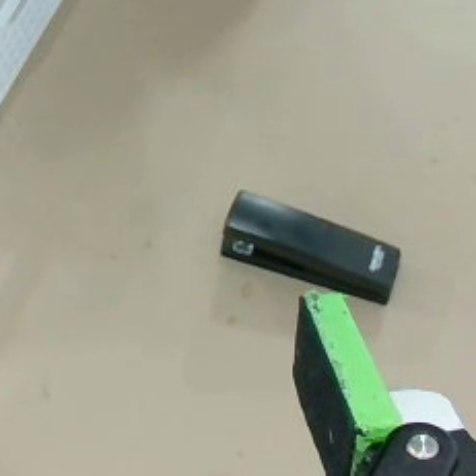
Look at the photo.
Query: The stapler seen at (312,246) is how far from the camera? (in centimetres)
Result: 45.4cm
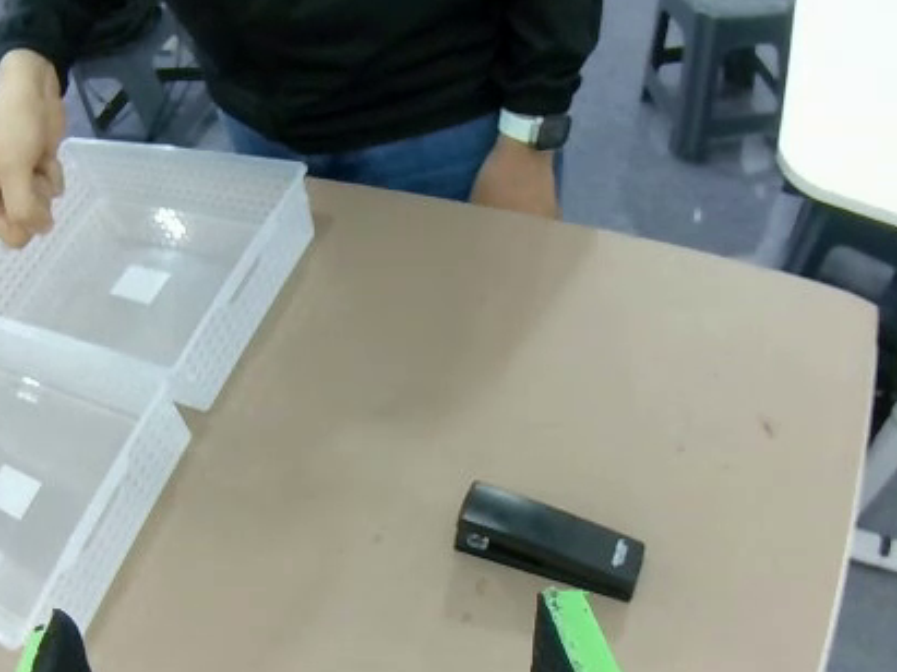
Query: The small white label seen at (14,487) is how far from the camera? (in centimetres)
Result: 60.2cm
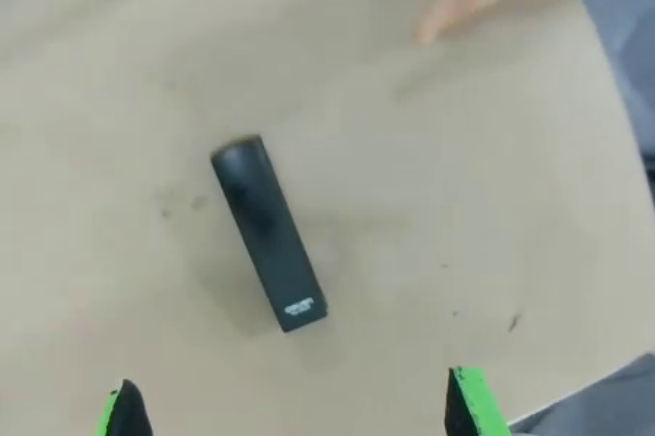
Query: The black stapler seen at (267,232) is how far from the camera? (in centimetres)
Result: 28.3cm
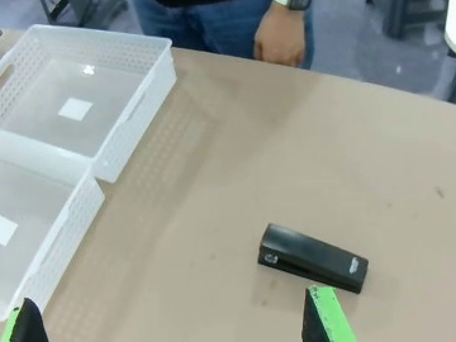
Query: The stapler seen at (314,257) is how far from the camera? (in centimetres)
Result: 45.3cm
